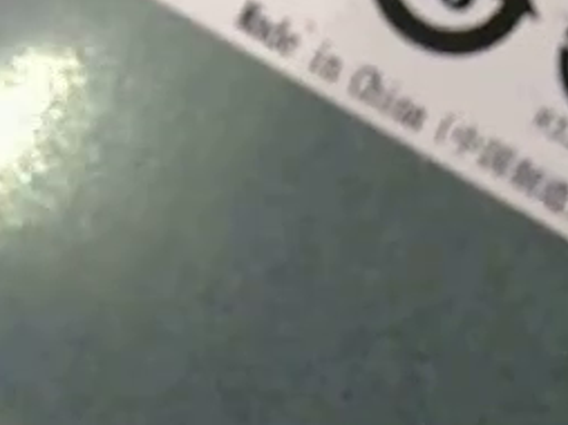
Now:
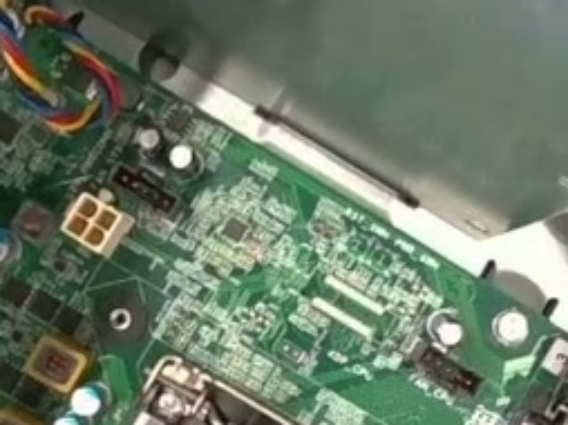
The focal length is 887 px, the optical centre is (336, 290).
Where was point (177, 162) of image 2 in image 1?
hidden
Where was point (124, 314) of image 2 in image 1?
out of view
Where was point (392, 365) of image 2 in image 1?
out of view
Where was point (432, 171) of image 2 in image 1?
out of view
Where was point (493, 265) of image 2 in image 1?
out of view
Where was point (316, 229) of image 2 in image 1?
out of view
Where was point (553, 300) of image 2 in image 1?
out of view
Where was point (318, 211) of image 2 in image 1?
out of view
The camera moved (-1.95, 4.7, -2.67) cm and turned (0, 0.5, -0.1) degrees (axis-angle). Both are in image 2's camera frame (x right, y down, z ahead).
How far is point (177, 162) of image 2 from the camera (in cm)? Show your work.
Match in image 1: hidden, so can't triangulate
Depth by eye ≈ 19.0 cm
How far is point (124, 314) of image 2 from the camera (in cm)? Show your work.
Match in image 1: out of view, so can't triangulate
Depth by eye ≈ 19.9 cm
